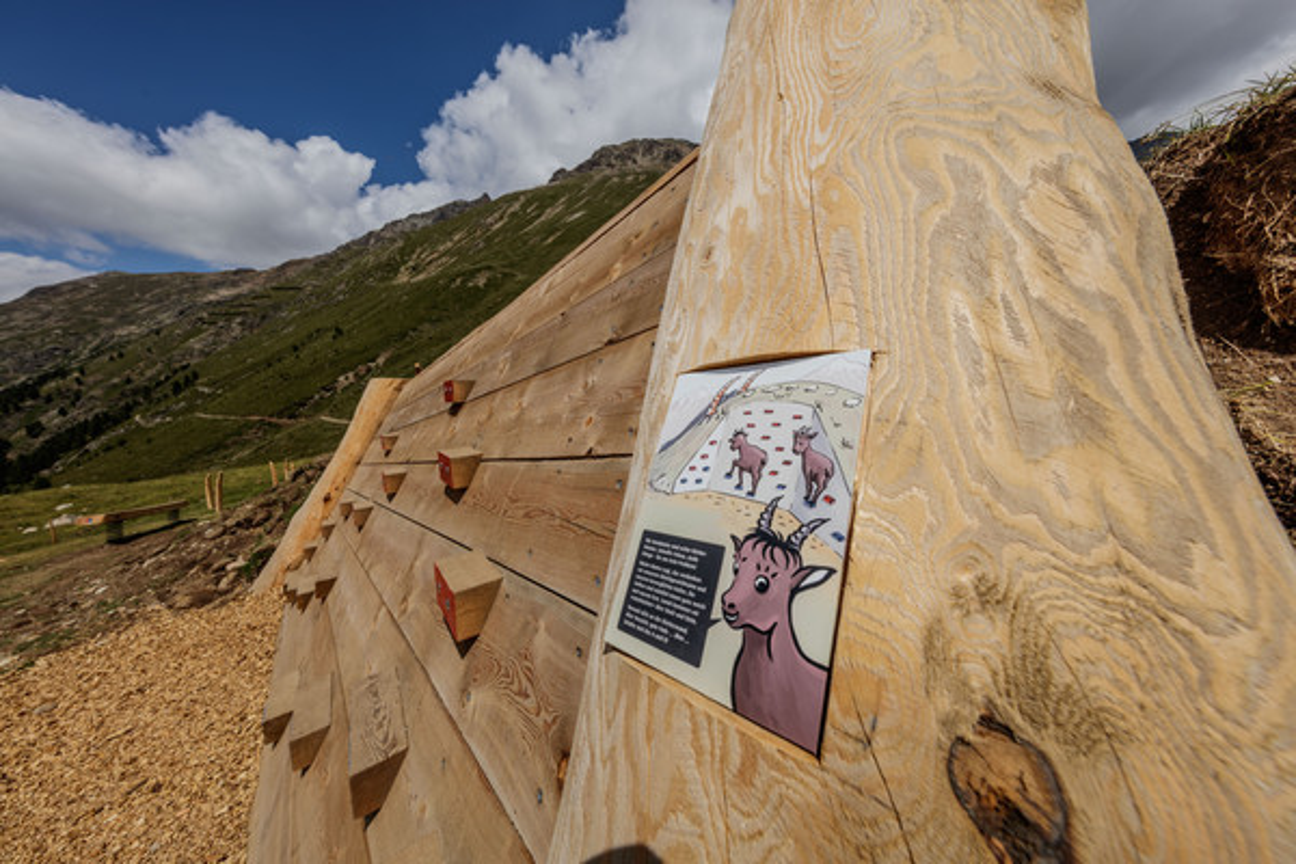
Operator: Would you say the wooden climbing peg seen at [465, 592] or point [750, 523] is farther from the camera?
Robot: wooden climbing peg seen at [465, 592]
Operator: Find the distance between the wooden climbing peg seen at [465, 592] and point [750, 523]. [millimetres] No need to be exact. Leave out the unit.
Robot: 476
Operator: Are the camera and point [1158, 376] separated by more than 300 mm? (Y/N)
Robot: Y.
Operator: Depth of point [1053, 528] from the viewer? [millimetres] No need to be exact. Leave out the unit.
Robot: 340
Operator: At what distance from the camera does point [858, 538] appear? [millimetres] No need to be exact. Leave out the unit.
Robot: 367
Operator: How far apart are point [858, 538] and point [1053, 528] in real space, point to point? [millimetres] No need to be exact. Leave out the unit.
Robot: 113
